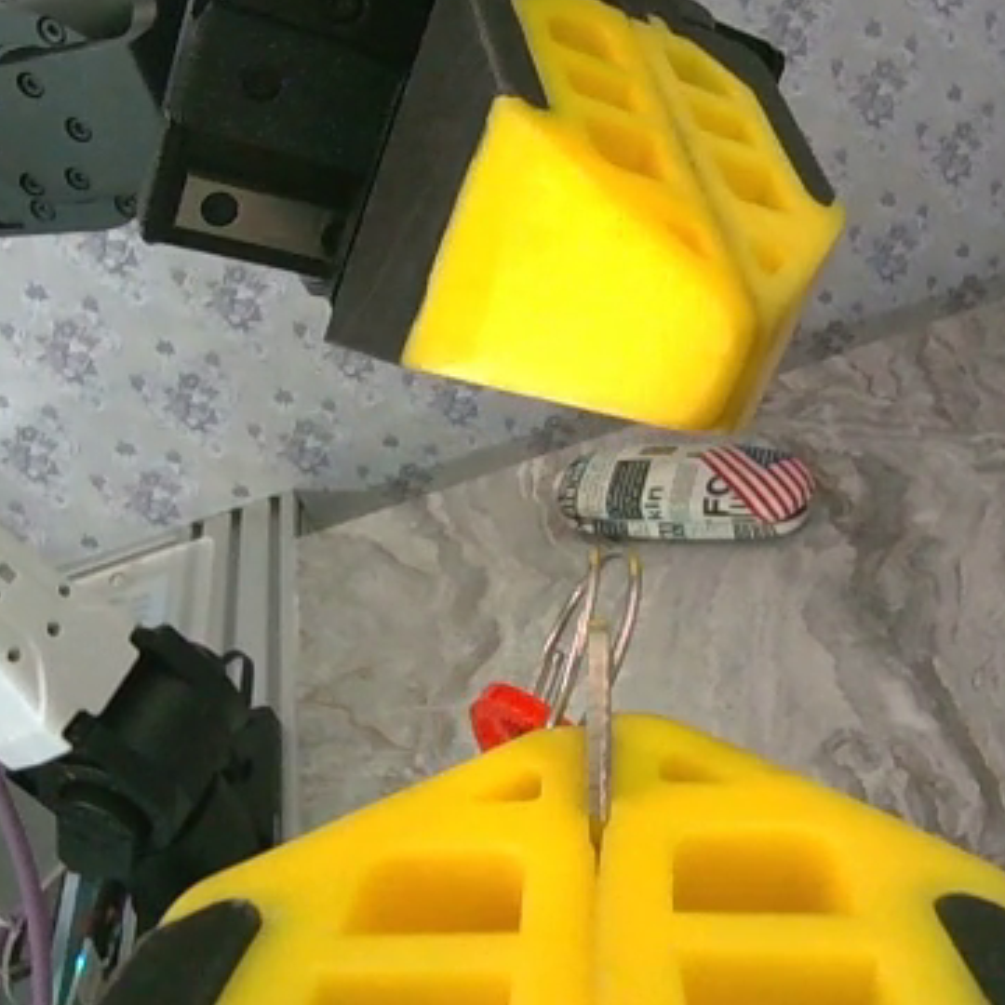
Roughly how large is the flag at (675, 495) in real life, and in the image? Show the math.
Real size: about 15.9 cm
Opposite edges: (556, 499), (813, 491)
Size in pixels = sqrt((813 - 556)^2 + (499 - 491)^2) = 257 px
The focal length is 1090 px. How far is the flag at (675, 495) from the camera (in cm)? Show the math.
Depth = focal length * real size / size in pixels = 1090 * 15.9 / 257 = 67.4 cm
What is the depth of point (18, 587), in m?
0.442
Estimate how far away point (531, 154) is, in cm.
11.7
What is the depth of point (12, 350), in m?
0.715
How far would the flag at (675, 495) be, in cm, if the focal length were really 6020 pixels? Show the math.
Depth = focal length * real size / size in pixels = 6020 * 15.9 / 257 = 372.4 cm
